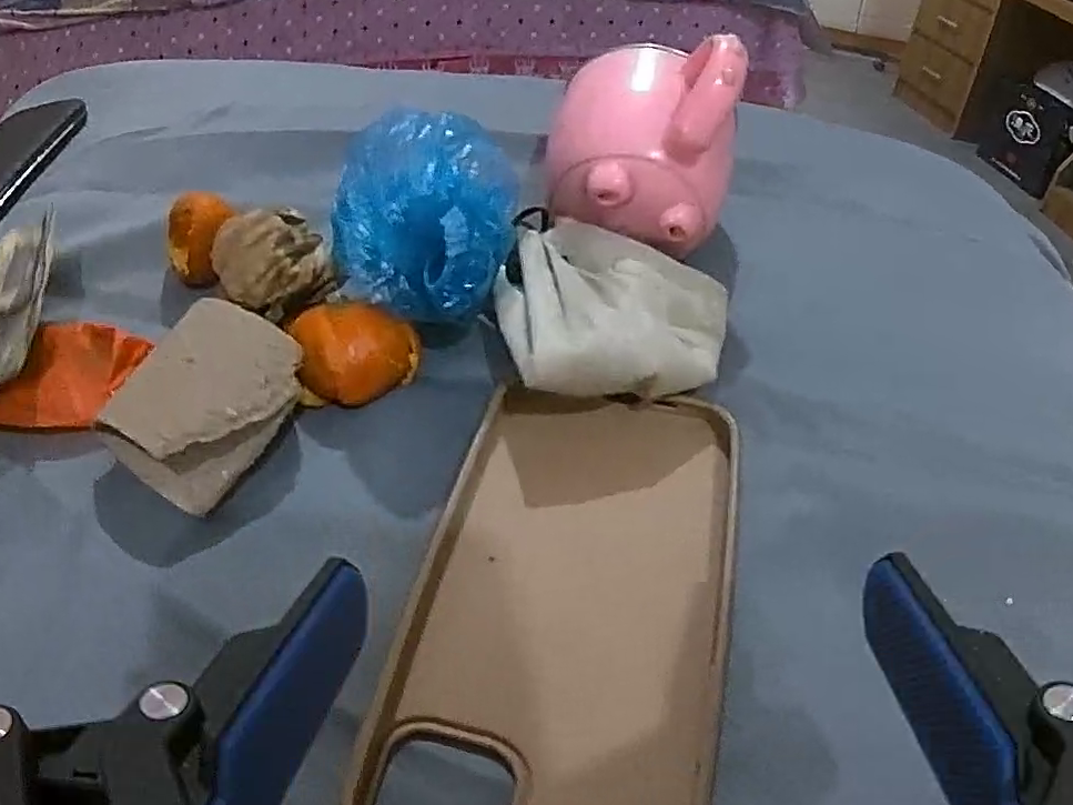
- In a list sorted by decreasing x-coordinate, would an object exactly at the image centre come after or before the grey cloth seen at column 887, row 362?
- After.
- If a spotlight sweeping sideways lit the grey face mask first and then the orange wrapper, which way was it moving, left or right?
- Left.
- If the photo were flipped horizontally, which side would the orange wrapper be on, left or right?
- Right.
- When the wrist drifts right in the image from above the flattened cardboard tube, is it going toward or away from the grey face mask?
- Toward.
